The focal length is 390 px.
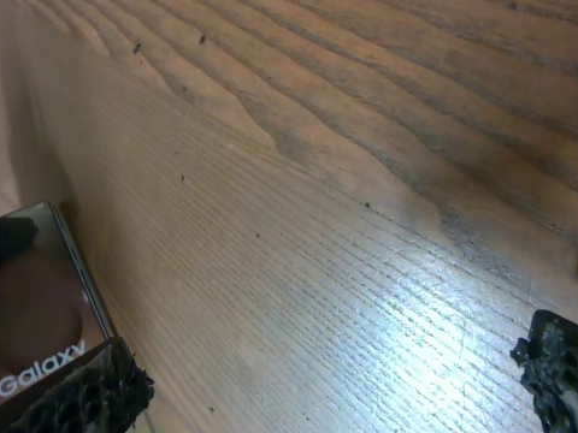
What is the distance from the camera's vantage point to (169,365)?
25.0 centimetres

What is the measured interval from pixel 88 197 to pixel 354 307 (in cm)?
23.2

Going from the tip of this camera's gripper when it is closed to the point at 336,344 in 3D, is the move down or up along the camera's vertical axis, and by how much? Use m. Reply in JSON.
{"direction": "down", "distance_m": 0.019}

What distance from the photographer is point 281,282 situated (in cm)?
18.0

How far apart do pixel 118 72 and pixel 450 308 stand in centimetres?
23.9

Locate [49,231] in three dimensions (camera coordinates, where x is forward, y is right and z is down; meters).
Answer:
(0.318, -0.187, 0.012)

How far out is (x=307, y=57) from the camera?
159mm

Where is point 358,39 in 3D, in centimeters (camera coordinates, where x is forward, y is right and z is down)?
(14.3, 2.6, -6.6)

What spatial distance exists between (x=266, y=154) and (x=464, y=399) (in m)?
0.125

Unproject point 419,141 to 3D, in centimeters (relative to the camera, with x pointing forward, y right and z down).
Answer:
(13.2, 4.5, -2.6)

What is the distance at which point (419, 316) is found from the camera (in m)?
0.138

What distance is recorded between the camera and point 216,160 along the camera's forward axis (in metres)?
0.202

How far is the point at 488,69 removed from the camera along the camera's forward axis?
0.378 feet

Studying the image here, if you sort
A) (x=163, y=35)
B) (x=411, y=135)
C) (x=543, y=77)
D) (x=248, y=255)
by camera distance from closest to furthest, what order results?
1. (x=543, y=77)
2. (x=411, y=135)
3. (x=248, y=255)
4. (x=163, y=35)

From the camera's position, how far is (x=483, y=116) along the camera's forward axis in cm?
11.8

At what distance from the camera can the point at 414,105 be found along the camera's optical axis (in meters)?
0.131

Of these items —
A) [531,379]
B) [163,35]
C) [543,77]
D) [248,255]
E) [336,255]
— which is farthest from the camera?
[163,35]

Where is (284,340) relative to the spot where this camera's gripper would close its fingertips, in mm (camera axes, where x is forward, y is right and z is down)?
(88, -8, 24)

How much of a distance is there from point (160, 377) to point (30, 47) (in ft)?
0.958

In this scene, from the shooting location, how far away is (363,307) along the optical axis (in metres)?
0.153

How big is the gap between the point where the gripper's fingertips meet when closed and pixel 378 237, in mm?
64

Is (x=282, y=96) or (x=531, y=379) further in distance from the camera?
(x=282, y=96)

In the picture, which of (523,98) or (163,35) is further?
(163,35)

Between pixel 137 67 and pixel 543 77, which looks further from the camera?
pixel 137 67

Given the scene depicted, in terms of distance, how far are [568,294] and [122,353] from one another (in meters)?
0.121

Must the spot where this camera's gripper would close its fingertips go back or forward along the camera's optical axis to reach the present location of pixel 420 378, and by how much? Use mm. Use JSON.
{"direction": "forward", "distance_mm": 45}

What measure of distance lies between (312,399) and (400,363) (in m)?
0.051
